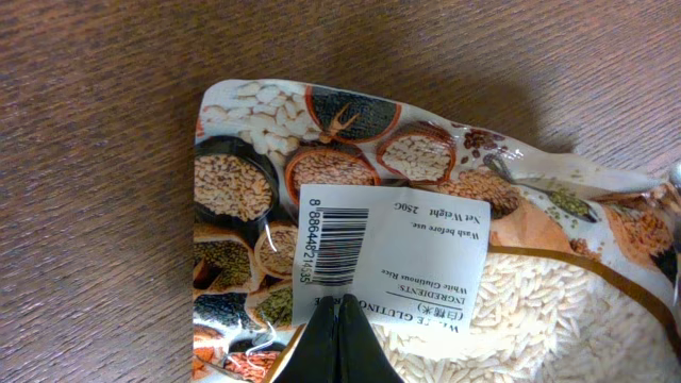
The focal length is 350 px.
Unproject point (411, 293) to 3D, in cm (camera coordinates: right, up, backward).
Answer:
(1.8, -2.7, -9.1)

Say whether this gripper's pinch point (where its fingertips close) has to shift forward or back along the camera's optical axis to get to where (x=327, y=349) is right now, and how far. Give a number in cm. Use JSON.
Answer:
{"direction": "back", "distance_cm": 3.0}

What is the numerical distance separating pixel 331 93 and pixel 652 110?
5.20 inches

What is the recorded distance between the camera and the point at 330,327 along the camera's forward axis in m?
0.075

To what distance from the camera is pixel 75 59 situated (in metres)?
0.072

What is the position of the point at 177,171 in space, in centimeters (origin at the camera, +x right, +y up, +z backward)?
(-3.9, 0.5, -8.3)

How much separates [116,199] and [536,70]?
4.98 inches

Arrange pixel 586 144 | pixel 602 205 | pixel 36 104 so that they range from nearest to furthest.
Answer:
pixel 36 104
pixel 602 205
pixel 586 144

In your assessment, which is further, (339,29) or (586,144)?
(586,144)

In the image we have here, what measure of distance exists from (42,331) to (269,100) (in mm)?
76

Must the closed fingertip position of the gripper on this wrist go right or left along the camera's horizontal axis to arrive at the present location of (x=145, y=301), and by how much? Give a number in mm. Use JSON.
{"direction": "left", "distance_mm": 48}

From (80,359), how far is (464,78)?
127mm

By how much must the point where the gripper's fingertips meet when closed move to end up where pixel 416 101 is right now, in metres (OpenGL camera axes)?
(0.022, 0.060, -0.003)

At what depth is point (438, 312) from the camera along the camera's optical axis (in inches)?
3.58

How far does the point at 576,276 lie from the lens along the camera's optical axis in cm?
9.1

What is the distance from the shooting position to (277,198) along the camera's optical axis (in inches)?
3.27

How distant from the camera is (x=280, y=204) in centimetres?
8.3

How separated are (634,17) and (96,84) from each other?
16.7 cm

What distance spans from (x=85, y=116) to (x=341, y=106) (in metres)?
0.057

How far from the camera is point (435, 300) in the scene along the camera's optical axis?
90 millimetres

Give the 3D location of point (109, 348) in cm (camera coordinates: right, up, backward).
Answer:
(-5.8, -3.9, -8.6)

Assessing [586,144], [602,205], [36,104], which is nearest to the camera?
[36,104]

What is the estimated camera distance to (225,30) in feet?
0.262

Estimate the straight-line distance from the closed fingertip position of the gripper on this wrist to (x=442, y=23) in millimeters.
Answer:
86

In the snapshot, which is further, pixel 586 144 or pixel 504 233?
pixel 586 144

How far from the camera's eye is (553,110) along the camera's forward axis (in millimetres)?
116

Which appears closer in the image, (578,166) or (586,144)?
(578,166)
